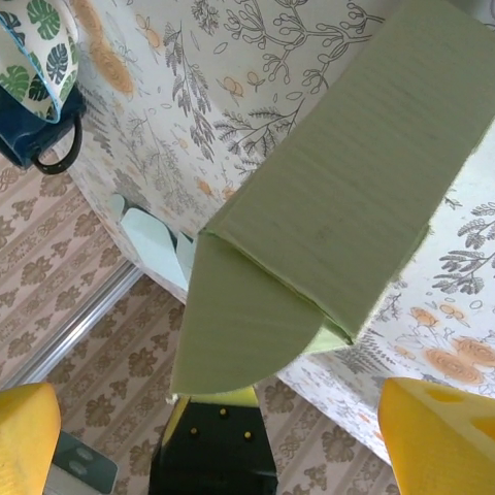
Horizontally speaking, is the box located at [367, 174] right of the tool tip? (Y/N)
Y.
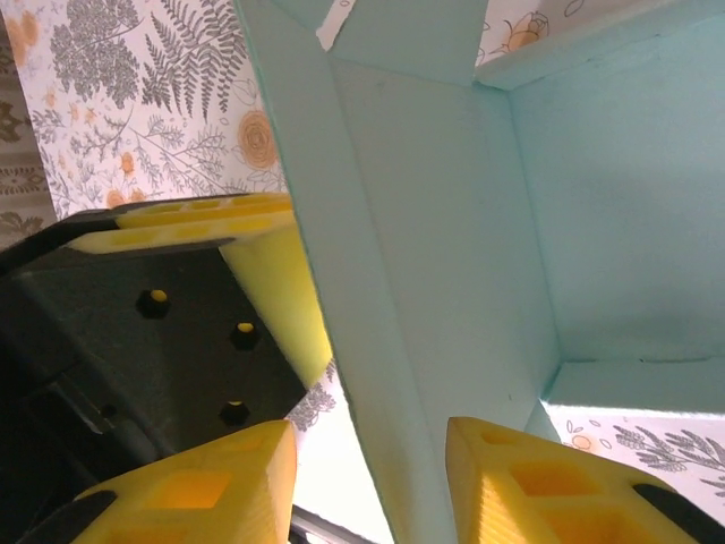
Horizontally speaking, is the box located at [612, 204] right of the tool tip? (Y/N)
Y.
